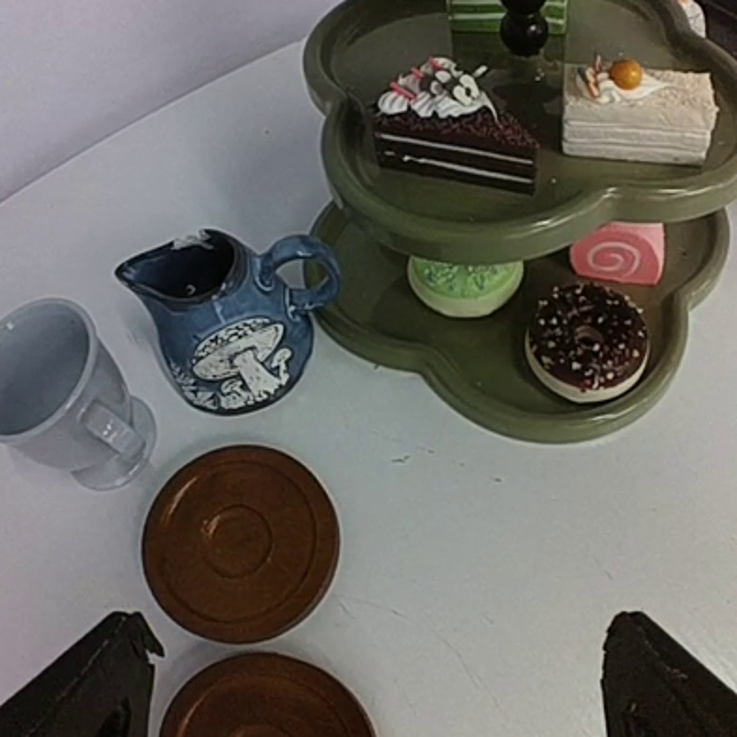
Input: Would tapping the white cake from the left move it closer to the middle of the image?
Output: no
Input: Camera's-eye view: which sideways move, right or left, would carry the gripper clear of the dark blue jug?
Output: right
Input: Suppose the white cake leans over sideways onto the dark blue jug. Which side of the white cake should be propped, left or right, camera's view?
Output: left
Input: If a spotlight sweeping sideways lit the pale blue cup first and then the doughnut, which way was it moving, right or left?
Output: right
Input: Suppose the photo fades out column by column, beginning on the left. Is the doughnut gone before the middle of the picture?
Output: no
